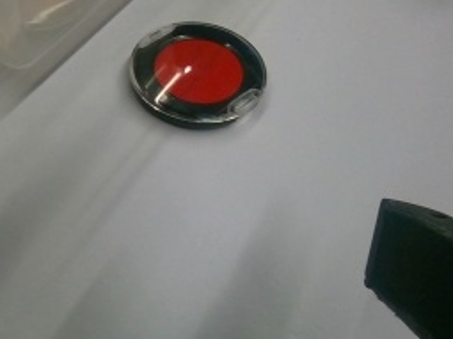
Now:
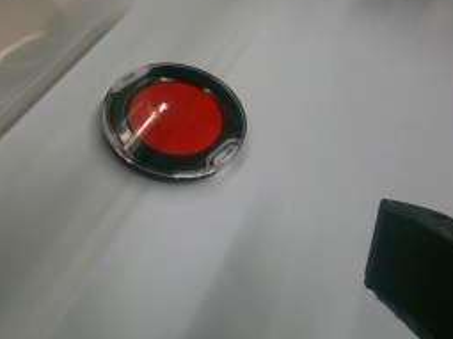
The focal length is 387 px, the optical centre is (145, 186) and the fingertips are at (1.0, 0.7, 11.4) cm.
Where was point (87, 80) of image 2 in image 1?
[116, 39]
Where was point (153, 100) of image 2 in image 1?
[178, 55]
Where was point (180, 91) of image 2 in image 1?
[203, 47]
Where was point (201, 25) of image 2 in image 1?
out of view
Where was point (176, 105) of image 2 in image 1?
[199, 60]
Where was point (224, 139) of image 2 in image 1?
[245, 89]
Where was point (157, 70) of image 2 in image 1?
[181, 28]
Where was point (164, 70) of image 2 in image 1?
[187, 28]
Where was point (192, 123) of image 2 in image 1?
[214, 75]
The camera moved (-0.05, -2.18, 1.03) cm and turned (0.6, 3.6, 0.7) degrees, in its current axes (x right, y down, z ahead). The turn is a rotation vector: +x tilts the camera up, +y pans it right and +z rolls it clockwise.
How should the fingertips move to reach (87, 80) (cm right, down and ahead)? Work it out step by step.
Same point in image 1: (116, 39)
Lens distortion: small
With the camera's turn undone = (116, 39) rotated by (-0.6, -3.6, -0.7) degrees = (90, 43)
Parallax in y = 43 - 80 = -37 px
Pixels from centre = 43 - 186 = -143 px
Depth = (focal length · move down - pixels from centre · move ahead) / parallax = (387 · (-2.18) - (-143) · 1.03) / (-37) = (-843.66 - (-147.29)) / (-37) = -696.37 / (-37) = 18.8 cm
Right of the camera = (x - centre x) · depth / focal length = (87 - 145) · 18.8 / 387 = -2.8 cm
Down from the camera = (y - centre y) · depth / focal length = (80 - 186) · 18.8 / 387 = -5.1 cm
Offset = (right, down, depth) - fingertips = (-2.8, -5.1, 18.8) - (1.0, 0.7, 11.4) = (-3.8, -5.8, 7.4) cm
Between the fingers? no
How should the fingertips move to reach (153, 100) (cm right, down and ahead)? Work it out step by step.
Same point in image 1: (178, 55)
Lens distortion: small
With the camera's turn undone = (178, 55) rotated by (-0.6, -3.6, -0.7) degrees = (152, 60)
Parallax in y = 60 - 100 = -40 px
Pixels from centre = 60 - 186 = -126 px
Depth = (focal length · move down - pixels from centre · move ahead) / parallax = (387 · (-2.18) - (-126) · 1.03) / (-40) = (-843.66 - (-129.78)) / (-40) = -713.88 / (-40) = 17.8 cm
Right of the camera = (x - centre x) · depth / focal length = (153 - 145) · 17.8 / 387 = 0.4 cm
Down from the camera = (y - centre y) · depth / focal length = (100 - 186) · 17.8 / 387 = -4.0 cm
Offset = (right, down, depth) - fingertips = (0.4, -4.0, 17.8) - (1.0, 0.7, 11.4) = (-0.6, -4.7, 6.4) cm
Between the fingers? no
